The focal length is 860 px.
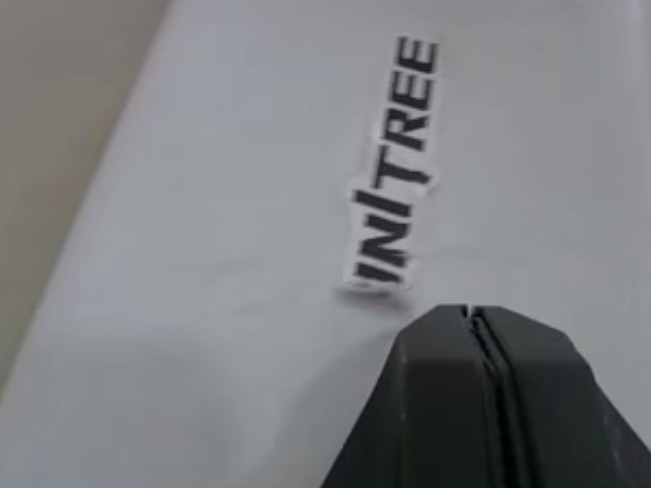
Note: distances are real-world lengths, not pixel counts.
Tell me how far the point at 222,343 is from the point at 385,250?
0.075ft

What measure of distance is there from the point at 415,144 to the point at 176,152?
0.033m

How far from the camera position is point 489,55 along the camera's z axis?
0.125 metres

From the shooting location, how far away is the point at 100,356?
10.3 cm

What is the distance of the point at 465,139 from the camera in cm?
11.6

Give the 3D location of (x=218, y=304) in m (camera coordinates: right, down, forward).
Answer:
(-0.013, 0.007, 0.105)

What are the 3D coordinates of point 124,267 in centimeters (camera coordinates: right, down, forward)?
(-2.5, 0.3, 11.0)

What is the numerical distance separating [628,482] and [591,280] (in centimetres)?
4.3

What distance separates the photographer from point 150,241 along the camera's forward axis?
0.367ft

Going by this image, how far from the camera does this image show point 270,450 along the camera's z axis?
9.4cm

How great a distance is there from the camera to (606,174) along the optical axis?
0.366ft

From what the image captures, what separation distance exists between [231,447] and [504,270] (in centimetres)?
3.9

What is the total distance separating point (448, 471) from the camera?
0.204 feet

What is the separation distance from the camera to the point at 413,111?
11.9 cm

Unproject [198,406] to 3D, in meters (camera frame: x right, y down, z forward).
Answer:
(-0.014, 0.019, 0.098)

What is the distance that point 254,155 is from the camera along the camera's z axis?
0.387 feet

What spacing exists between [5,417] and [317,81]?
0.199 feet
